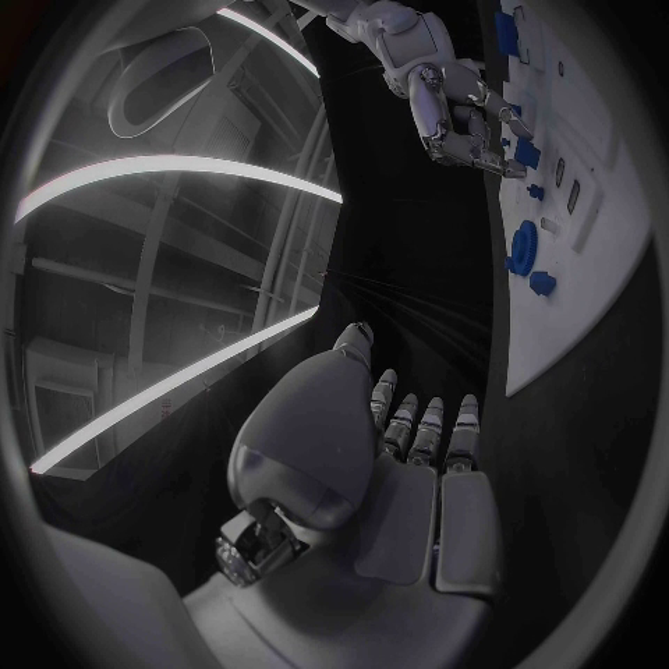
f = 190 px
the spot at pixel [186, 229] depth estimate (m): 1.43
